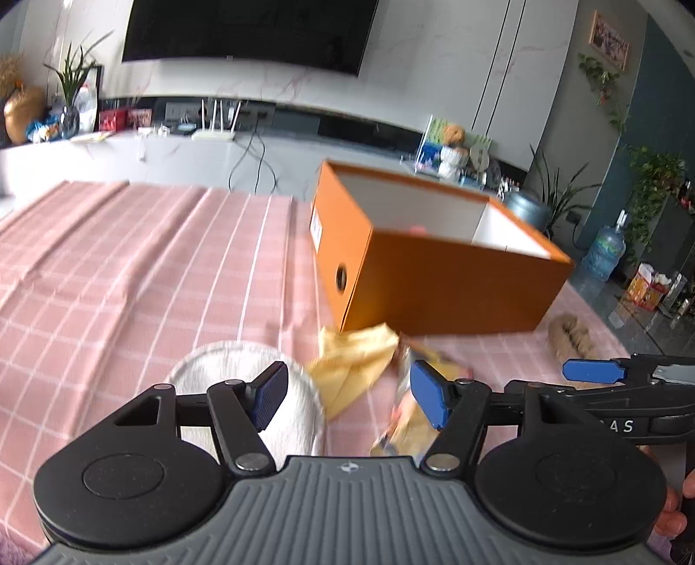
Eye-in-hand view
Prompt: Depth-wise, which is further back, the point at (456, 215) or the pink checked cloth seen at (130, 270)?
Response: The point at (456, 215)

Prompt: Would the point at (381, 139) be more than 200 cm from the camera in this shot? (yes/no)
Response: No

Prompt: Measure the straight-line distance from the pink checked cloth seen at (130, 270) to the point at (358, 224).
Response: ~25.4 cm

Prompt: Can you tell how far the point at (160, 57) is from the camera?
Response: ~103.9 cm

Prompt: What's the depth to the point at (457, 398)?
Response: ~9.4 cm

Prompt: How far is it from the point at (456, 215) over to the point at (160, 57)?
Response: ~154.8 cm

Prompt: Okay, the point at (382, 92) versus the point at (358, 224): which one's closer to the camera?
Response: The point at (358, 224)

